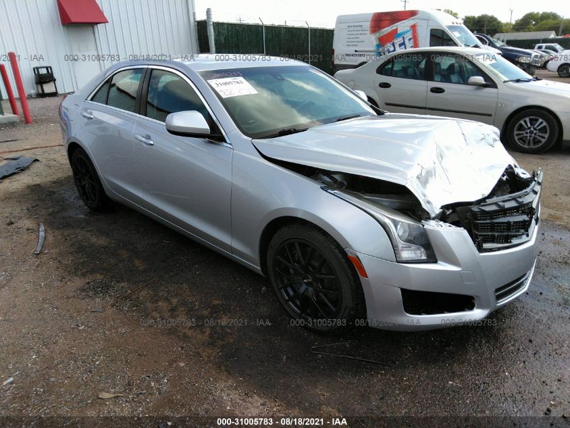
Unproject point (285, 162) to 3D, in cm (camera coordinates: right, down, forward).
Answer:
(0, -32, 262)

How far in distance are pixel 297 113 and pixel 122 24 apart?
16006mm

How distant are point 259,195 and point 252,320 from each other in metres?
0.86

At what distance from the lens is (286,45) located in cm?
2109

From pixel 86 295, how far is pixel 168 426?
150cm

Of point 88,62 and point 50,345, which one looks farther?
point 88,62

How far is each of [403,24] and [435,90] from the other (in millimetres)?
7120

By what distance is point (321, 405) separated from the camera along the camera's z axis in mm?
2170

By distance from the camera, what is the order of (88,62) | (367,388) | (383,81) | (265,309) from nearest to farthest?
(367,388), (265,309), (383,81), (88,62)

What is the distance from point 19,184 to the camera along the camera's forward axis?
5677mm

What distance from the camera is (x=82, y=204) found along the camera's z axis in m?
5.00

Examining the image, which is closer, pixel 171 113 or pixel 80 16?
pixel 171 113

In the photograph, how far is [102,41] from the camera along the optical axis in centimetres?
1596

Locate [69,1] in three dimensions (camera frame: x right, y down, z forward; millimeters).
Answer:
(-7409, -7327, 14612)

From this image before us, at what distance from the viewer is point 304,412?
7.00 ft

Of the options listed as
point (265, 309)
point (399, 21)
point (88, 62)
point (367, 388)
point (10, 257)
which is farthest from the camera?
point (88, 62)

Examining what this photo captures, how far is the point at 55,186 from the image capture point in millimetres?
5599

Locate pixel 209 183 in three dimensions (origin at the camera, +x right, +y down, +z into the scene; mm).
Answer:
(-533, -213, 2976)

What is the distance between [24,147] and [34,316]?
5861 millimetres

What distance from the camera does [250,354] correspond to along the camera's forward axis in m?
2.53

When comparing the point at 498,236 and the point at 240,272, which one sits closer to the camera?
the point at 498,236

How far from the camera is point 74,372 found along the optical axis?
240 centimetres

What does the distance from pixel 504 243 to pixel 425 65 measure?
19.3ft
